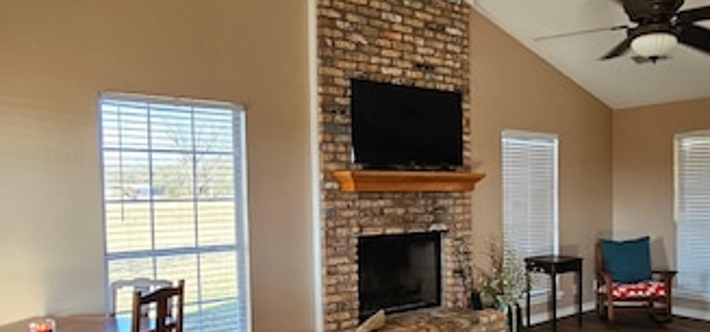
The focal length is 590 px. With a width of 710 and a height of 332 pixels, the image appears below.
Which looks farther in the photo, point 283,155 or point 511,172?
point 511,172

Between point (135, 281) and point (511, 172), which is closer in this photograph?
point (135, 281)

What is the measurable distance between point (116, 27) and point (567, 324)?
15.5 feet

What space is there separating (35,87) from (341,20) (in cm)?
204

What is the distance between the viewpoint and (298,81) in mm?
4603

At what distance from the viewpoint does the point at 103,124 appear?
13.0ft

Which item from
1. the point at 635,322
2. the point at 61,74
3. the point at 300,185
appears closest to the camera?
the point at 61,74

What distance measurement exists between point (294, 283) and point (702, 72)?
14.0 feet

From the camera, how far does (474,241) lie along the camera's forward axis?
18.1 feet

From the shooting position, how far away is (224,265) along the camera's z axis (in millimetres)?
4378

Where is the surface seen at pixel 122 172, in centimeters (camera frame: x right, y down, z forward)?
(-140, 6, 403)

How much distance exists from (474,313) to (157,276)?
2418mm

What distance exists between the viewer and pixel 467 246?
5262 millimetres

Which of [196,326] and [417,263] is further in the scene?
[417,263]

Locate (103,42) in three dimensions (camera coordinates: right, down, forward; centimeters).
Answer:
(-145, -72, 395)

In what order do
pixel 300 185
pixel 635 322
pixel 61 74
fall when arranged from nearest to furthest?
1. pixel 61 74
2. pixel 300 185
3. pixel 635 322

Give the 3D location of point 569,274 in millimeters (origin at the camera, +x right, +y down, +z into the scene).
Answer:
(2373, 1197, 6154)

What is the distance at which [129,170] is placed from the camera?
13.3ft

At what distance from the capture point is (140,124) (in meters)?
4.08

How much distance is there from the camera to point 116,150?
4008 mm

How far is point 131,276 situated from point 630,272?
459cm

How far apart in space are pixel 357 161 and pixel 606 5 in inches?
96.7

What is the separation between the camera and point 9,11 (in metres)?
3.75
